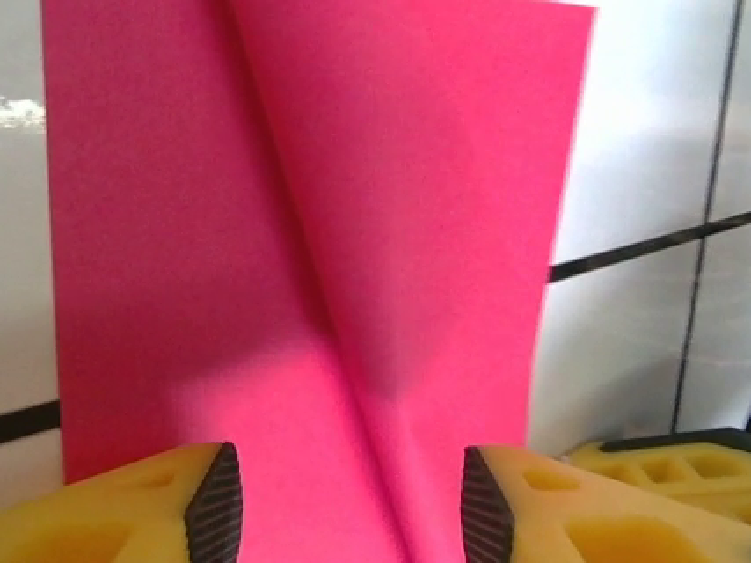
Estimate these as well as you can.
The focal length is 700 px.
**Question:** To center the gripper's aim on the pink paper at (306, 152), which vertical direction in the camera picture?
A) up B) down
**Answer:** A)

**Question:** 0.05 m forward along the gripper axis — would that still leave it short of the pink paper?
A) No B) Yes
**Answer:** A)

**Question:** Which way, and how far, should the hand shift sideways to be centered on the pink paper?
**Answer:** 0.006 m left

